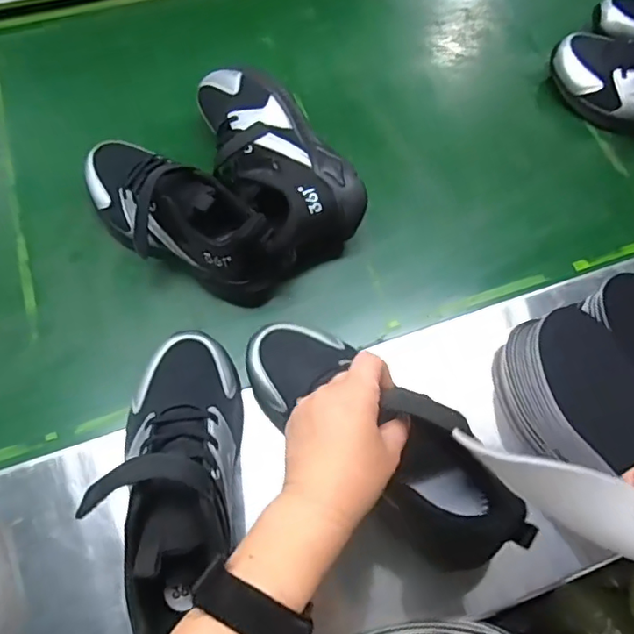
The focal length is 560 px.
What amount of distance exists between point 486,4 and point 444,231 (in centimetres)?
36.9

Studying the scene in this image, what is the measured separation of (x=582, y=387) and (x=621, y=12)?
50.1cm

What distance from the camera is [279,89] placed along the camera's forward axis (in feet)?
1.824

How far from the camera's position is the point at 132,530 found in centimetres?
36.5

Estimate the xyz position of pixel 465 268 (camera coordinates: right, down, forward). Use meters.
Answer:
(0.155, -0.051, 0.588)

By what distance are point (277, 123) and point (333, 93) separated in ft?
0.551

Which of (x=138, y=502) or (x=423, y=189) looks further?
(x=423, y=189)

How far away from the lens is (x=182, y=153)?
0.657 m

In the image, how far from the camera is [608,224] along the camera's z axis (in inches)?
24.80

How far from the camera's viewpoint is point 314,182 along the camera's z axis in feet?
1.726

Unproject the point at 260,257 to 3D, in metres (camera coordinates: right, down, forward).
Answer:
(-0.052, -0.055, 0.513)

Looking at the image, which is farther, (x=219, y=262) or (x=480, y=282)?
(x=480, y=282)

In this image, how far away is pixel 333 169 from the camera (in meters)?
0.533

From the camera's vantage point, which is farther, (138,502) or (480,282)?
(480,282)

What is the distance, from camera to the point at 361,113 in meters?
0.669

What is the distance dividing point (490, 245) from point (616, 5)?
0.358 meters

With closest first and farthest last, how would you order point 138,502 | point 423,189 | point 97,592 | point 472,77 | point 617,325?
point 138,502 → point 97,592 → point 617,325 → point 423,189 → point 472,77

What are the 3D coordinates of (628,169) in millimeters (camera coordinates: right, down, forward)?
(362, -172, 652)

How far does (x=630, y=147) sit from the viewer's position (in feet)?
2.163

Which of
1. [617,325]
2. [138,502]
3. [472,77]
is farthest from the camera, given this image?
[472,77]

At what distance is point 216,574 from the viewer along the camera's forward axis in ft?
0.943

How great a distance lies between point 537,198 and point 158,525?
1.692 ft

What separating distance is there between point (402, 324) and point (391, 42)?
0.393 m
